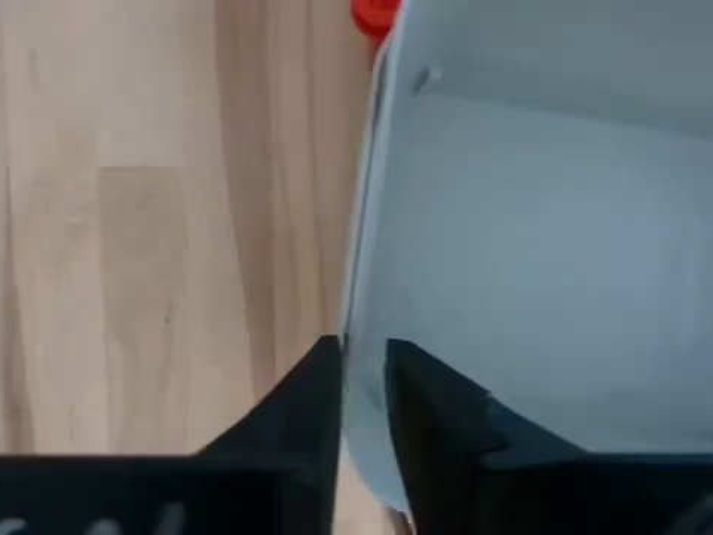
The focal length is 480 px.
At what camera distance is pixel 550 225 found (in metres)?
0.252

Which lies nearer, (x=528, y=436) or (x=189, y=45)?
(x=528, y=436)

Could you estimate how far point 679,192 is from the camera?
0.858 feet

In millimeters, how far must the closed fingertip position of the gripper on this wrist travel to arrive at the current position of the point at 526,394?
164

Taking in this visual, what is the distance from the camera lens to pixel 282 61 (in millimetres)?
265

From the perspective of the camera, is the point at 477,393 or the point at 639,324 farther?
the point at 639,324

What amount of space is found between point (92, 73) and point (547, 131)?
239 mm

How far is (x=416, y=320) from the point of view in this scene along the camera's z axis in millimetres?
239

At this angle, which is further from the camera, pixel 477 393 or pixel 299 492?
pixel 477 393

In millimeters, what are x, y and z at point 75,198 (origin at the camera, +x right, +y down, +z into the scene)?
(-152, -37, 249)

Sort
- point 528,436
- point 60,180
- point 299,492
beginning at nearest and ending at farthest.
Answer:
point 299,492 → point 528,436 → point 60,180

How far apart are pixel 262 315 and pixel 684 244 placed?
0.228 m

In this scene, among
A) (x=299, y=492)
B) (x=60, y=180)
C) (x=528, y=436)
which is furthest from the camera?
(x=60, y=180)

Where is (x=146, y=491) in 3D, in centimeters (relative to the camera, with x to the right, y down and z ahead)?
(-1.5, 1.6, 3.3)

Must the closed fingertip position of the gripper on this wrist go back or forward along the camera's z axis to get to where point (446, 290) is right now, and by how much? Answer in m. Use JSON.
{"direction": "forward", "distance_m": 0.134}

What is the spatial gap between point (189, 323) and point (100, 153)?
0.341 ft

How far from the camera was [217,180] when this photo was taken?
0.261m

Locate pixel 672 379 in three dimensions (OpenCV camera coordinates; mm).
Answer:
(163, 58, 260)

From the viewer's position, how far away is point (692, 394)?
260 millimetres

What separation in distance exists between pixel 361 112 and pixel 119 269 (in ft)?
0.524

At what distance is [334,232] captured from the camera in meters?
0.271

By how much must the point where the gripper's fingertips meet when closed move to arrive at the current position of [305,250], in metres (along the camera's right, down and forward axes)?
(-0.031, -0.029, 0.159)

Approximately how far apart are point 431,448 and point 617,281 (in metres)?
0.222

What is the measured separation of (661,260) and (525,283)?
76 mm

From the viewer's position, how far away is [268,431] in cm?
6.2

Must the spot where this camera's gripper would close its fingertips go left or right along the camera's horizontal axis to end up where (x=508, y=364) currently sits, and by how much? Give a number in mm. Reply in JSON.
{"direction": "right", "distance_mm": 73}

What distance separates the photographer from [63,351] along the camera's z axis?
24.9 cm
